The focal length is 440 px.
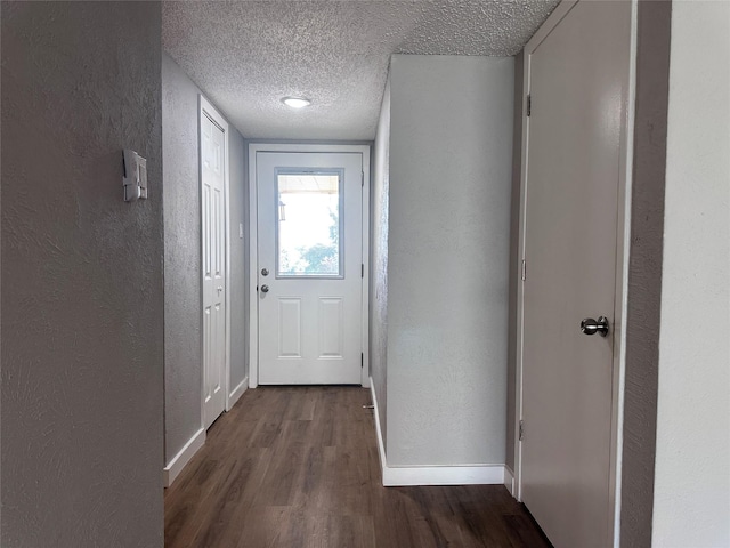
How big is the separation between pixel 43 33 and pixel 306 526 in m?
1.76

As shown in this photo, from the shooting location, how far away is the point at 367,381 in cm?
368

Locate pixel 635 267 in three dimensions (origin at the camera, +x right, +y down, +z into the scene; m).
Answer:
(0.69, -0.02, 1.13)

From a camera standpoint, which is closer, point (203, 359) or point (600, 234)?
point (600, 234)

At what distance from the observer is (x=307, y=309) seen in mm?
3676

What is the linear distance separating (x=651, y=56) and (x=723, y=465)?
3.30 feet

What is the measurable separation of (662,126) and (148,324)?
1.35 meters

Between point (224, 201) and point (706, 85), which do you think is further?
point (224, 201)

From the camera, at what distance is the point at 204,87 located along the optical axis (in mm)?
2465

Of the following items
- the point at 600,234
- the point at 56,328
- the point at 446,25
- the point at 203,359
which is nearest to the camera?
the point at 56,328

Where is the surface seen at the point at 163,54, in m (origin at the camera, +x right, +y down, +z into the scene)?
(-0.90, -0.98, 1.99)

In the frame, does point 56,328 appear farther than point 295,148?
No

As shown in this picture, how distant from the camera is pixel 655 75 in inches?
42.1

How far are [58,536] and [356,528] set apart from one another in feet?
4.01

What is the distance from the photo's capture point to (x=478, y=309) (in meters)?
2.08

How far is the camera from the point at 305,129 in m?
3.30

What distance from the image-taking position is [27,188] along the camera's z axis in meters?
0.69

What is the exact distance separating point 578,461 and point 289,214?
2776 millimetres

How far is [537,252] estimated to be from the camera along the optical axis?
1763 mm

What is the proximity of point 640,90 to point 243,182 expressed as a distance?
2.97 m

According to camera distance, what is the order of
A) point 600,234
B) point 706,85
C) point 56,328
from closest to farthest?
point 56,328 → point 706,85 → point 600,234

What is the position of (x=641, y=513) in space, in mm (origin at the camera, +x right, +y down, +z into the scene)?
(690, 596, 1107)

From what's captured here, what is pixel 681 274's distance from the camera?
40.6 inches
